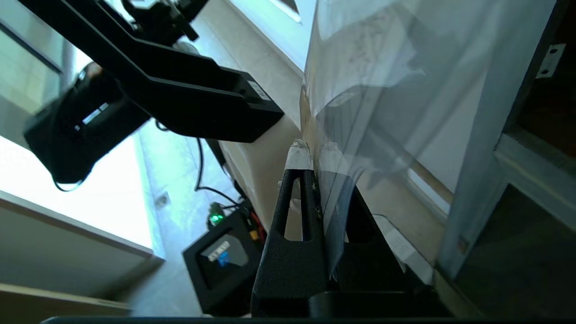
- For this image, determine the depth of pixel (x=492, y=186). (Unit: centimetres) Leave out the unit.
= 42.4
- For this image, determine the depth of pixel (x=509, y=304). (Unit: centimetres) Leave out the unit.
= 65.8
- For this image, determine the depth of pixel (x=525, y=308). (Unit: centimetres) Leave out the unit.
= 60.5
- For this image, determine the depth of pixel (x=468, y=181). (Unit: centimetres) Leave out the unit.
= 46.6
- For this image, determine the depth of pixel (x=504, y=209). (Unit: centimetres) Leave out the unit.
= 43.2
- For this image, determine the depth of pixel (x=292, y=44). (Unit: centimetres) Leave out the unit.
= 176.1
